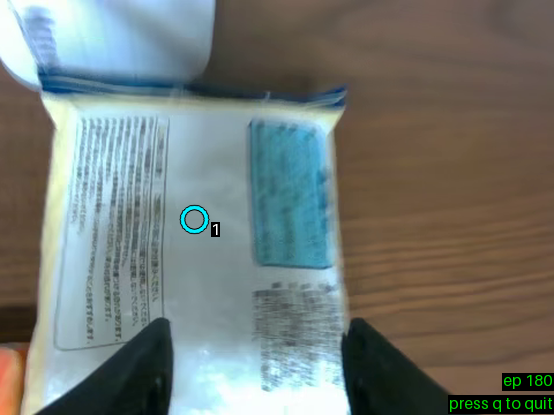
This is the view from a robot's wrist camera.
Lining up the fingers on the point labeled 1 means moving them 20 millimeters to the left and 9 millimeters up.
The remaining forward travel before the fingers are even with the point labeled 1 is 49 millimeters.
